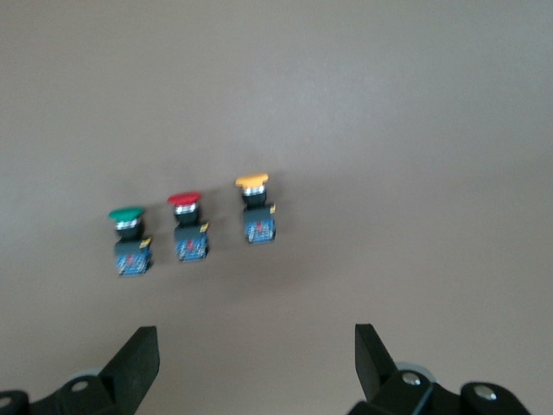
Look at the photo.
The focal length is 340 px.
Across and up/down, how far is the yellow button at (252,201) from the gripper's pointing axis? left 0.017 meters, up 0.041 meters
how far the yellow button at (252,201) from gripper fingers 0.244 meters
